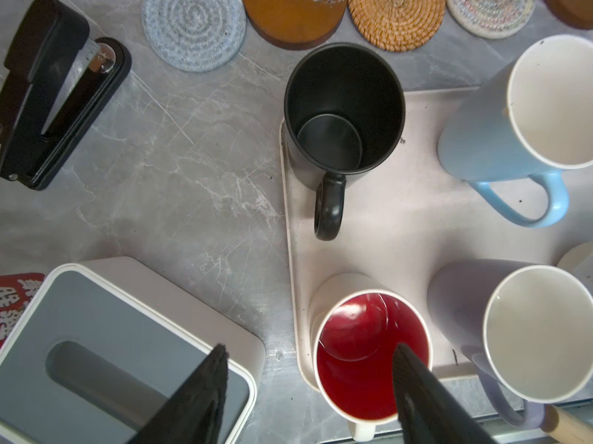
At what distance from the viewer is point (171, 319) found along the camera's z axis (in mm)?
199

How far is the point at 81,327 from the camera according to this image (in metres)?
0.197

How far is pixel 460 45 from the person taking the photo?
0.855 feet

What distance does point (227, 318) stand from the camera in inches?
10.00

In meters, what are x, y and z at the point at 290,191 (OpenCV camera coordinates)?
(-0.006, -0.029, 0.254)

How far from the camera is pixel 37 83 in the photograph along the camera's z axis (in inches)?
8.34

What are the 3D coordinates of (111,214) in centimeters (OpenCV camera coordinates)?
(-18.3, -0.7, 26.0)

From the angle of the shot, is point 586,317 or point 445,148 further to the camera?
point 445,148

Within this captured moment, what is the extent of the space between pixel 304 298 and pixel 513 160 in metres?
0.202

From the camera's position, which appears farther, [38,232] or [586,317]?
[38,232]

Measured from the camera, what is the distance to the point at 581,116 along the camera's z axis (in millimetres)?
166

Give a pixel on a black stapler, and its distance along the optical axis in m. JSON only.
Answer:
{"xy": [49, 96], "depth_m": 0.225}

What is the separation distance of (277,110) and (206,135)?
77 mm

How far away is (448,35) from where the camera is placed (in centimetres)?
26.1

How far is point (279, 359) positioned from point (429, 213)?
208 millimetres

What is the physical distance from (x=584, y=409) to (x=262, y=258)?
1.208 feet

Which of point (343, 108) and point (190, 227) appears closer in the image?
point (343, 108)

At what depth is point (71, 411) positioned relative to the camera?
0.648ft
